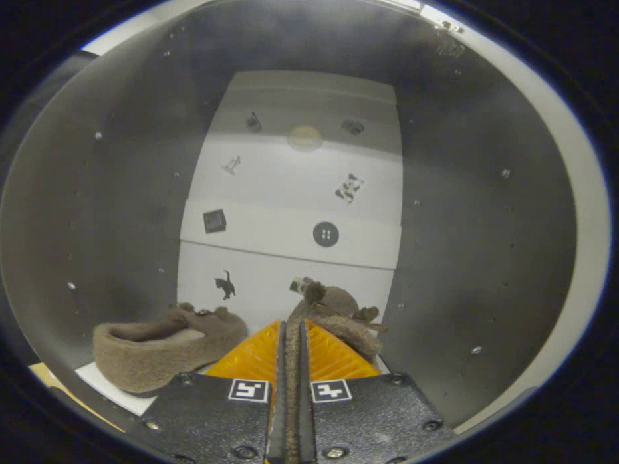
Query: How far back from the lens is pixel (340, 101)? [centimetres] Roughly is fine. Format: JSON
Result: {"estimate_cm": 34}
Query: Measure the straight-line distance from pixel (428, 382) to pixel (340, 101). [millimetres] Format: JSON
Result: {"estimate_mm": 498}
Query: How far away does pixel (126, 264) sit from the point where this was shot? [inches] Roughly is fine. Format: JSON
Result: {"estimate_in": 7}
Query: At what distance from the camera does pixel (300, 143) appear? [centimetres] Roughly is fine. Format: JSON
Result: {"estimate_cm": 33}
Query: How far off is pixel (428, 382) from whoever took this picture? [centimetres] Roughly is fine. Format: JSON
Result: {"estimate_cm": 13}
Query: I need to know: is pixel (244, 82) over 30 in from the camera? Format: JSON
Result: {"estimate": false}
